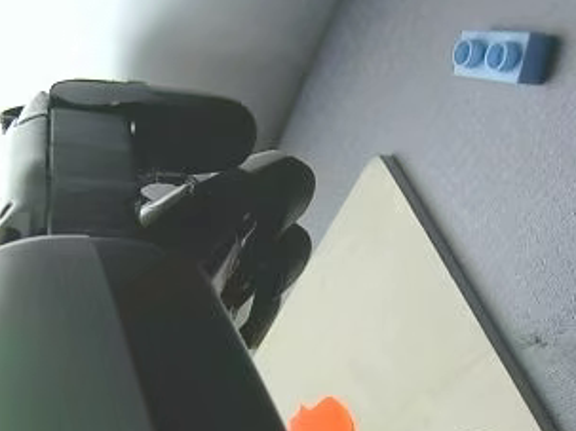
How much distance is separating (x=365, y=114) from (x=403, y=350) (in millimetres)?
115

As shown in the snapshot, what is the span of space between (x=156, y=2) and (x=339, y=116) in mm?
107

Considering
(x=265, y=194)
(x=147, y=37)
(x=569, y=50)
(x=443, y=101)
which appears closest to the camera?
(x=265, y=194)

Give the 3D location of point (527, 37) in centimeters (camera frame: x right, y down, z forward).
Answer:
(7.7, -5.7, 22.0)

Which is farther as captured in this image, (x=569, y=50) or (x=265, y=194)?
(x=569, y=50)

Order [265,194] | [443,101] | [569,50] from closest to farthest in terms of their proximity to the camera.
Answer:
1. [265,194]
2. [569,50]
3. [443,101]

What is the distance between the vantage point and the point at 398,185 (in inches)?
10.90

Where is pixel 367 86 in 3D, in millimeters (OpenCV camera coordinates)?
(37, -60, 309)

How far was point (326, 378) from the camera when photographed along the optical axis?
0.32 metres

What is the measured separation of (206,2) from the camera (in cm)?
31.9

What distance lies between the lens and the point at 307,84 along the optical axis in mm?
358

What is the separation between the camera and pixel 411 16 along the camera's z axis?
0.935ft

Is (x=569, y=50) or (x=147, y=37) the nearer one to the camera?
(x=569, y=50)

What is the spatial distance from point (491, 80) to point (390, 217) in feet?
0.22

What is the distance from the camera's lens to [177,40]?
32.6cm

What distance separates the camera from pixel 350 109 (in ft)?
1.05

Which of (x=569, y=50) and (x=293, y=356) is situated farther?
(x=293, y=356)

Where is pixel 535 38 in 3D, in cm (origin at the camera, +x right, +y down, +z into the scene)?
(8.0, -5.6, 22.0)

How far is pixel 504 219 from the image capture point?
0.23m

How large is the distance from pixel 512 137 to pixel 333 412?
0.16 m

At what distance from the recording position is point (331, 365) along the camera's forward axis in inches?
12.39

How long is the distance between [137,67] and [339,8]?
0.352 feet

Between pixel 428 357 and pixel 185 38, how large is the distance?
0.20 metres
